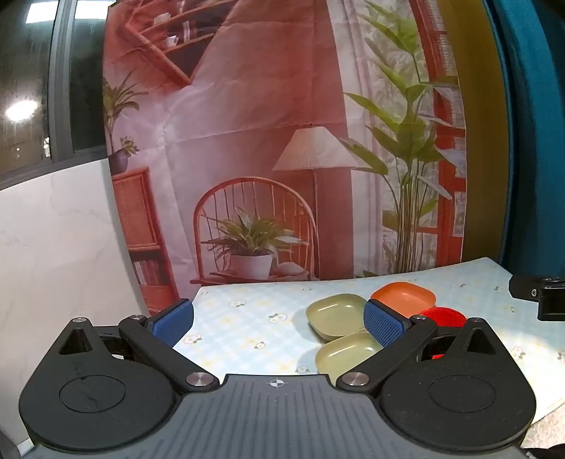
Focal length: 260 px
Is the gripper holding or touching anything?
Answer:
No, the gripper is open and doesn't appear to be holding anything.
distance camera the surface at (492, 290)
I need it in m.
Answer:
Roughly 0.528 meters.
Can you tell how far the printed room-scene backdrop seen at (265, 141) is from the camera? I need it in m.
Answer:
Roughly 0.667 meters.
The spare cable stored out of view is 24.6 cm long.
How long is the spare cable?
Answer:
The spare cable is 24.6 cm long.
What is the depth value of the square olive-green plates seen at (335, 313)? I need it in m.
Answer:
Roughly 0.576 meters.
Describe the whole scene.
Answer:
A table with a pale patterned cover holds two olive-green dishes, an orange dish and a red one. Behind it hangs a backdrop printed with a pink room, showing a chair, a lamp and plants, with a blue curtain to the right. A dark gripper with two blue pads reaches in from the bottom, and there is a window at the upper left.
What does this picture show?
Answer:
A black gripper is in front of a table with a few colourful dishes on it, with a printed picture of a room hanging behind.
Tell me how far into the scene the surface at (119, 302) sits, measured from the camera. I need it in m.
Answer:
Roughly 0.918 meters.
